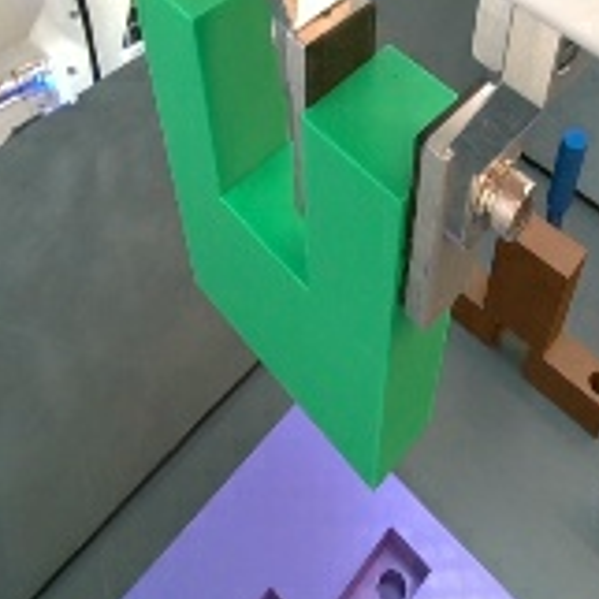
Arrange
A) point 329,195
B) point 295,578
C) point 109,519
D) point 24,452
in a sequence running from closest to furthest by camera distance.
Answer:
point 329,195 → point 295,578 → point 24,452 → point 109,519

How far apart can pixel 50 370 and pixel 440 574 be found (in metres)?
0.29

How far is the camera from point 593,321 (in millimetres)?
515

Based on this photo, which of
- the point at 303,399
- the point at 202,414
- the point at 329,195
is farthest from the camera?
the point at 202,414

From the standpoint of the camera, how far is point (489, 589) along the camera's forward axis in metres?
0.34

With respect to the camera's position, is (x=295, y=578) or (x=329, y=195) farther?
(x=295, y=578)

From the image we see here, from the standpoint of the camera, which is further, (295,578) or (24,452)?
(24,452)

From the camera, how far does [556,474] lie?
17.32 inches

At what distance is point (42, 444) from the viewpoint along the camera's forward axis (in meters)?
0.42

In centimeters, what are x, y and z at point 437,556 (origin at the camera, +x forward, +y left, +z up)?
(35.8, -8.8, -12.3)

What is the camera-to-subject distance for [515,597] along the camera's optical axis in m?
0.39

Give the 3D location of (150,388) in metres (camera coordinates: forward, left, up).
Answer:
(0.459, 0.115, -0.052)

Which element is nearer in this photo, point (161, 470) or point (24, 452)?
point (24, 452)

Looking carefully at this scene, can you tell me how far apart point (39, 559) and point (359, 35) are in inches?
15.07

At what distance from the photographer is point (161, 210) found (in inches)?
18.55

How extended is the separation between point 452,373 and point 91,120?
1.064 ft

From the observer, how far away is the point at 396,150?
135 millimetres

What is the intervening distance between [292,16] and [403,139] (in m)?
0.03

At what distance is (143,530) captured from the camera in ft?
1.44

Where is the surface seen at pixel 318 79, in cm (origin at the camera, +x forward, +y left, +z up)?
(14.3, -0.5, 3.9)

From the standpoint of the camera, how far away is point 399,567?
0.38 metres

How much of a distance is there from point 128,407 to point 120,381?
16 millimetres

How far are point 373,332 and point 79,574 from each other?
0.35 metres
